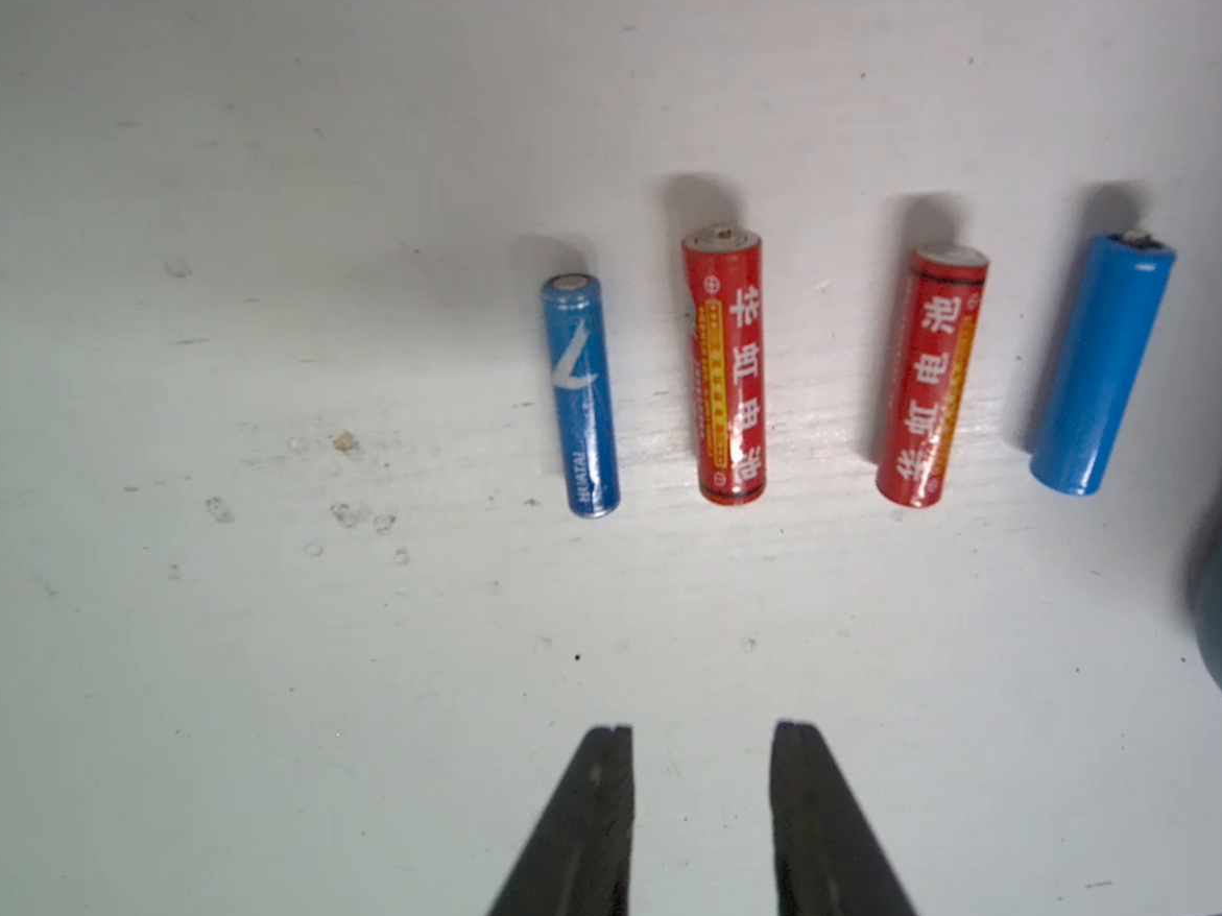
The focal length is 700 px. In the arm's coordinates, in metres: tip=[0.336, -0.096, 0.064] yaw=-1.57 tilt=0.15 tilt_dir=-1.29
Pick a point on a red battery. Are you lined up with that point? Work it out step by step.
Red battery: at (944, 268)
Where the gripper would land: (672, 506)
Gap right in the image ~ 0.046 m
Gap up in the image ~ 0.049 m
Image right, in the arm's axes = (cos(yaw), sin(yaw)) = (cos(-1.57), sin(-1.57)) = (0.001, -1.000)
Image up, in the arm's axes = (-sin(yaw), cos(yaw)) = (1.000, 0.001)
Move = gap right * image right + gap up * image up = 0.046 * (0.001, -1.000) + 0.049 * (1.000, 0.001) = (0.049, -0.046) m
Target = tip + move = (0.336, -0.096) + (0.049, -0.046) = (0.385, -0.142) m
Length of the move = sqrt(0.049**2 + (-0.046)**2) = 0.067 m
Lined up (within 0.02 m)? 0.067 >= 0.02, so no
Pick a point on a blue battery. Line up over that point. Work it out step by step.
Blue battery: at (1126, 276)
Where the gripper would land: (672, 506)
Gap right in the image ~ 0.081 m
Gap up in the image ~ 0.046 m
Image right, in the arm's axes = (cos(yaw), sin(yaw)) = (cos(-1.57), sin(-1.57)) = (0.001, -1.000)
Image up, in the arm's axes = (-sin(yaw), cos(yaw)) = (1.000, 0.001)
Move = gap right * image right + gap up * image up = 0.081 * (0.001, -1.000) + 0.046 * (1.000, 0.001) = (0.046, -0.081) m
Target = tip + move = (0.336, -0.096) + (0.046, -0.081) = (0.382, -0.177) m
Length of the move = sqrt(0.046**2 + (-0.081)**2) = 0.093 m
Already lined up (within 0.02 m)? 0.093 >= 0.02, so no
